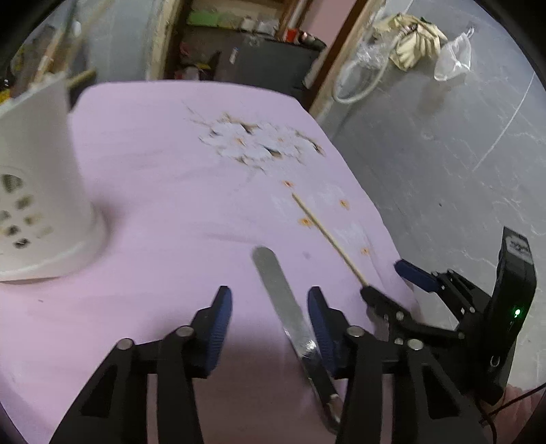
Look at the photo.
Input: Compare the depth of the point at 106,177 and the point at 274,115; which is closer to the camera?
Output: the point at 106,177
Input: Compare the depth of the point at 370,278 and the point at 133,285; which is closer to the camera?
Output: the point at 133,285
Input: Compare the depth of the point at 205,403 and the point at 153,77; which is closer to the camera?
Output: the point at 205,403
Input: Looking at this photo, what's the depth of the point at 310,342? (Unit: mm) Roughly is fine. Say it as you would aloud.
Output: one hundred thirty-seven millimetres
Input: Measure the point at 370,278 to the point at 205,403, straight line. (Unit: mm) Roughly is fine. Say it as you would aloud.
Output: one hundred seventy-eight millimetres
